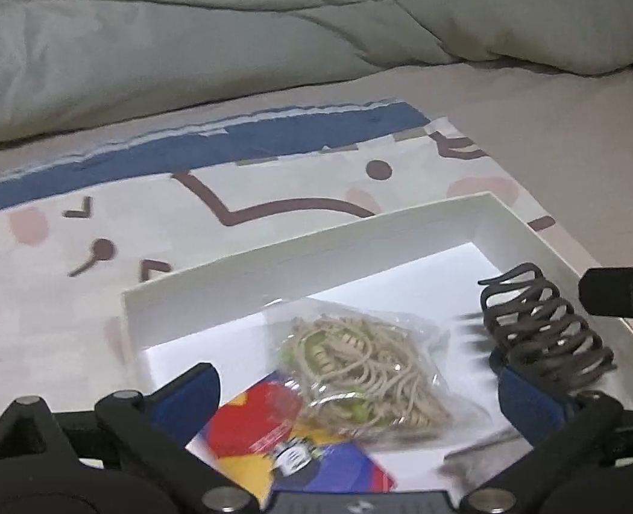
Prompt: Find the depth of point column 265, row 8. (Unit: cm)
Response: 49.5

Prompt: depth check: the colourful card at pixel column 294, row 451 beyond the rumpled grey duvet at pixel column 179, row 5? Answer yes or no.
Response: no

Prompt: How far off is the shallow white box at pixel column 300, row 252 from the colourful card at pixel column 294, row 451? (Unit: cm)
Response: 12.0

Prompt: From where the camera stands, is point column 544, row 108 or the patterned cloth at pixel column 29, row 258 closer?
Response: patterned cloth at pixel column 29, row 258

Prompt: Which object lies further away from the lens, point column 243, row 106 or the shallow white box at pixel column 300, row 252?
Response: point column 243, row 106

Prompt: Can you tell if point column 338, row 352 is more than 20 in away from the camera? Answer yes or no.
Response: no

